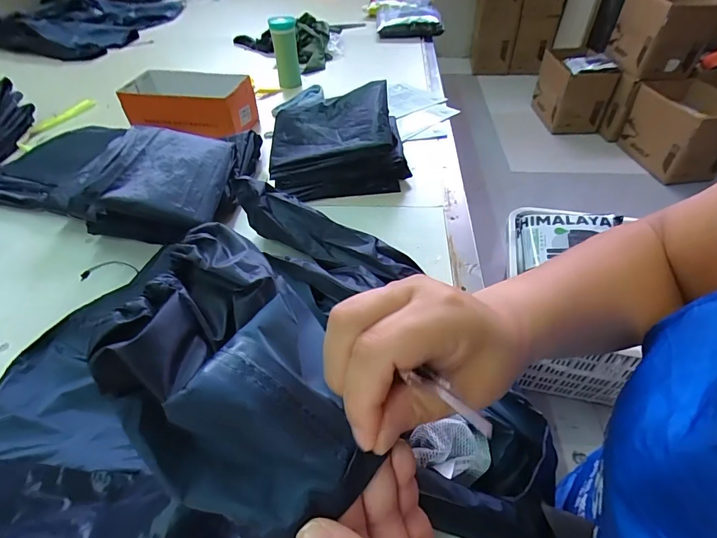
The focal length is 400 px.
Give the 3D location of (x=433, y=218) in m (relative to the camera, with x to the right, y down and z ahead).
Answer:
(0.149, -0.099, 0.789)

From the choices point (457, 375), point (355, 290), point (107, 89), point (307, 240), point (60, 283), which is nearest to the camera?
point (457, 375)

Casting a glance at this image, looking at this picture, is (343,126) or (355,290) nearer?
(355,290)

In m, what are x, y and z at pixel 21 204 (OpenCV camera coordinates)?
(-0.702, -0.135, 0.830)

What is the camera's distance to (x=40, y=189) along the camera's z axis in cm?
87.2

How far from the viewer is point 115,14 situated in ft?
5.66

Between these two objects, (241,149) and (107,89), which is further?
(107,89)

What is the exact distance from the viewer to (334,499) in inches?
6.20

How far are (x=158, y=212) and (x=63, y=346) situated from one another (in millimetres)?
243

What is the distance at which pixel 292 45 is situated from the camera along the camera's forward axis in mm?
1123

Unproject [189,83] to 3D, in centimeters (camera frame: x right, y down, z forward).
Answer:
(-44.3, -48.4, 104.1)

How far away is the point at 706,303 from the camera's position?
22.0 cm

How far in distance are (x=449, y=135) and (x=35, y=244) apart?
0.94 metres

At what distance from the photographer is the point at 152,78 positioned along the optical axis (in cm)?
104.2

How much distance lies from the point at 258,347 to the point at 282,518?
0.07 m

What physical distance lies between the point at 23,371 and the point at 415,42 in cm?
170.6

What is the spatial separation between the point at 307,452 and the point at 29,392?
0.57 m

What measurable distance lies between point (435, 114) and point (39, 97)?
159.5cm

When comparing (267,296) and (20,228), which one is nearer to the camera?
(267,296)

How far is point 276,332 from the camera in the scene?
0.18m

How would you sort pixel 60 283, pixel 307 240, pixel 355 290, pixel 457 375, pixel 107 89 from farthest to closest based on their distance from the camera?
pixel 107 89
pixel 60 283
pixel 307 240
pixel 355 290
pixel 457 375

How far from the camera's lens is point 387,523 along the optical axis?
0.17 metres

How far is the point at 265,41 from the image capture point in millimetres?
1377
